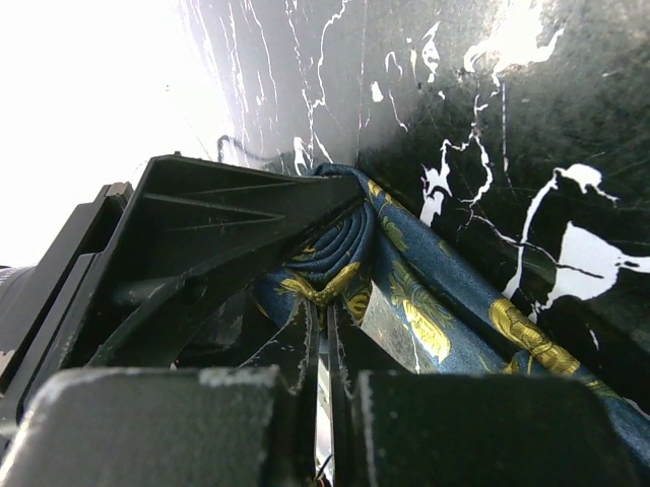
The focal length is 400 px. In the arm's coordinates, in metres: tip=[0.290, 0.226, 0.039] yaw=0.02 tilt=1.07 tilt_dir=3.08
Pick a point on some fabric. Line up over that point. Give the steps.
Fabric: at (470, 330)
Going straight down, the gripper lands at: (357, 284)
Error right in the picture ≈ 0.043 m
Error up in the picture ≈ 0.017 m (as if seen from straight overhead; perspective puts the point's pixel below the landing spot)
Picture right, in the arm's axes = (cos(yaw), sin(yaw)) = (cos(0.02), sin(0.02)) = (1.000, 0.020)
Picture up, in the arm's axes = (-sin(yaw), cos(yaw)) = (-0.020, 1.000)
Move = error right × picture right + error up × picture up = 0.043 × (1.000, 0.020) + 0.017 × (-0.020, 1.000) = (0.043, 0.018) m
Goal = tip + move = (0.290, 0.226) + (0.043, 0.018) = (0.333, 0.244) m
Distance to move = √(0.043² + 0.018²) = 0.047 m
Lined up before moving (within 0.02 m)? 0.047 ≥ 0.02, so no
